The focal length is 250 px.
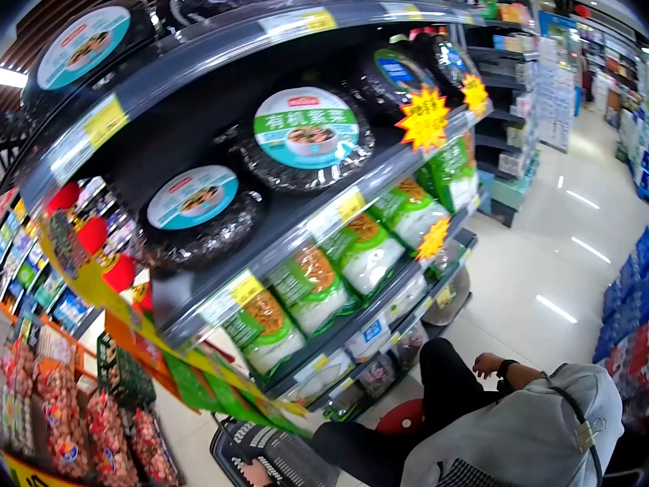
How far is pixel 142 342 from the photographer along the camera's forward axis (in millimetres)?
210

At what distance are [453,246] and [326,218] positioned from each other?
0.638 meters

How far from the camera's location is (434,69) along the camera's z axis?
0.465 m

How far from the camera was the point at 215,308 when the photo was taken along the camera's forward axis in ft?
0.942

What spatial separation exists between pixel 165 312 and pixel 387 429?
0.731 meters

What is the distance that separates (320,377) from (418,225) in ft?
1.583

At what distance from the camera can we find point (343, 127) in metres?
0.341

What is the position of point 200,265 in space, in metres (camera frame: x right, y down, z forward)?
(-0.175, 0.031, 0.327)

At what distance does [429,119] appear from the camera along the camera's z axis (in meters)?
0.386

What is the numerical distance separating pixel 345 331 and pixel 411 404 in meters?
0.423

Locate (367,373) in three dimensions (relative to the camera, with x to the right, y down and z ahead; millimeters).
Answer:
(157, 480, 840)

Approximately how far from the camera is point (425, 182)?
2.226ft

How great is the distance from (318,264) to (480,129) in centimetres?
145.3

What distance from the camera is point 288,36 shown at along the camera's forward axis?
0.187 m

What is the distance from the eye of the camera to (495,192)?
1439 mm

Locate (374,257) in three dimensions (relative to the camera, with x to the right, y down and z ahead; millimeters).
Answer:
(114, 31, 568)

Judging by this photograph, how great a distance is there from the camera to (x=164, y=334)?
261 millimetres

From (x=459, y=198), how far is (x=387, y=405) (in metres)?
0.896
